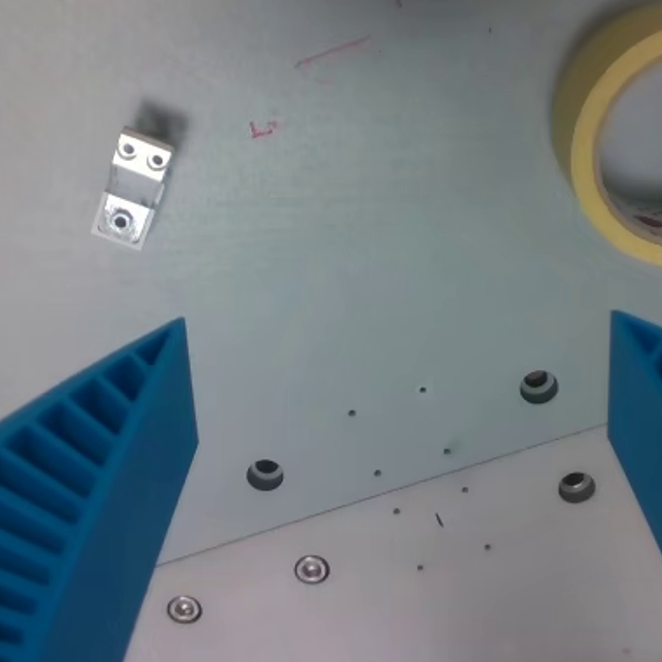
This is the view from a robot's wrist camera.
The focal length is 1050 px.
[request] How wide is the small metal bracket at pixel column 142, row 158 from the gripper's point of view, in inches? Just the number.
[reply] 0.9
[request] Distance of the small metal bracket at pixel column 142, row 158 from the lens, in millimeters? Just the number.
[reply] 427
